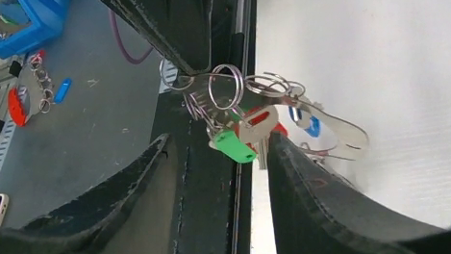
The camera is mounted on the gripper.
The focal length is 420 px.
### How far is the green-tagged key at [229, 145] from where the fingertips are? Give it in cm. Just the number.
7.9

